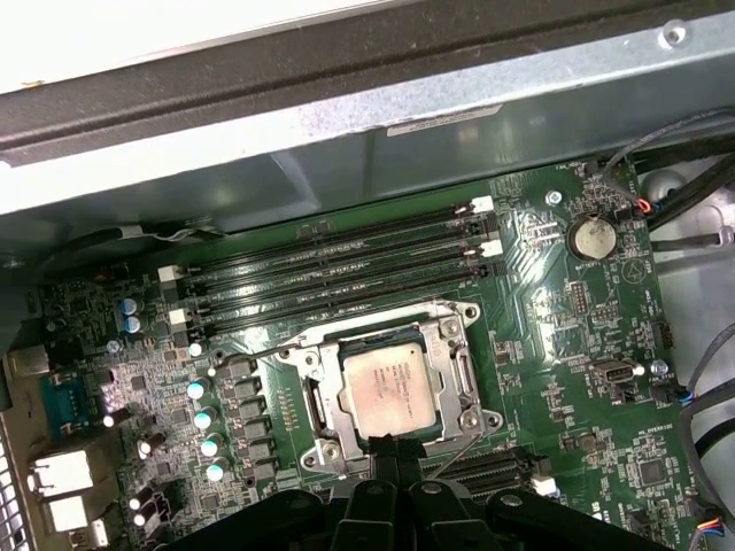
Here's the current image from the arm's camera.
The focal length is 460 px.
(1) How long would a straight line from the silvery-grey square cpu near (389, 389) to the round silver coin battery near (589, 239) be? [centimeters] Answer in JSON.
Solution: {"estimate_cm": 12.1}
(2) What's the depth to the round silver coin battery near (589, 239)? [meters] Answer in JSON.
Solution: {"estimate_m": 0.219}
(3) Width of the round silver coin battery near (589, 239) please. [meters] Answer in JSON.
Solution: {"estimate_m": 0.024}
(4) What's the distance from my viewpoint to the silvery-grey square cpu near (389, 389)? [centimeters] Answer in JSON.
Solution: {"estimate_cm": 21.8}
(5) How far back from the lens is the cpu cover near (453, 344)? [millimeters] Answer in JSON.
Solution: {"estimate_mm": 222}
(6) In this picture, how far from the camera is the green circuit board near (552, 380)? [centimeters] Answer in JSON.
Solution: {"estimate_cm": 22.6}
